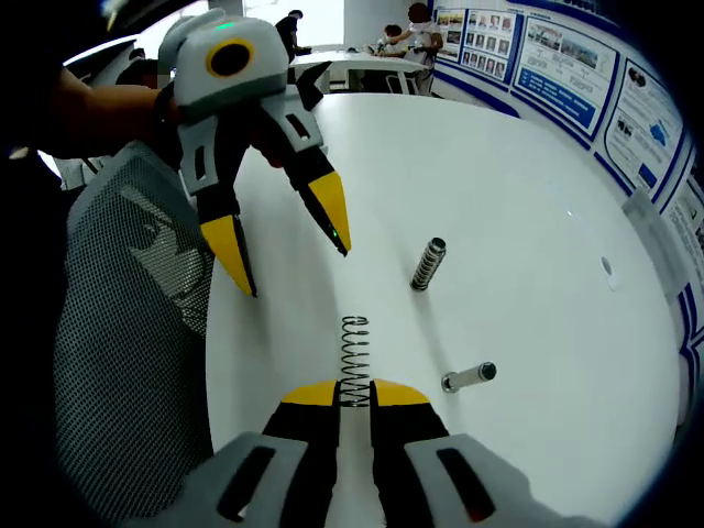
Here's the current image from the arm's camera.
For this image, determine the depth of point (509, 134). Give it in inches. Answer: 18.2 inches
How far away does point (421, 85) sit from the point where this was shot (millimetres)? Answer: 1722 millimetres
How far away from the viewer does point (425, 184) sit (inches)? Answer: 11.2 inches
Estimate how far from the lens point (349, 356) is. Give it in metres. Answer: 0.168 metres
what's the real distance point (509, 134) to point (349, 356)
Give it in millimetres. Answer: 693 millimetres
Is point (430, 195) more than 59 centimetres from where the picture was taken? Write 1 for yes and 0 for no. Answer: 0
